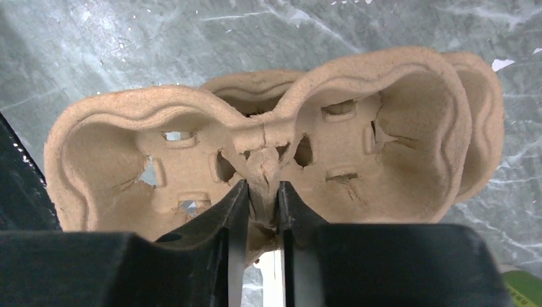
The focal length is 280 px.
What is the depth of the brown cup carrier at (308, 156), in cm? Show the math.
Physical span ≈ 25.6 cm
Edge pixels: (51, 198), (502, 126)
Apparent span = √((502 − 51)² + (198 − 126)²) = 457 px
Depth = focal length × physical span / apparent span = 280 × 25.6 / 457 = 15.7 cm
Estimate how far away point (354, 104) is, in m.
0.166
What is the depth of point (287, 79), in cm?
16.9
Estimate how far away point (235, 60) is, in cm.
23.6
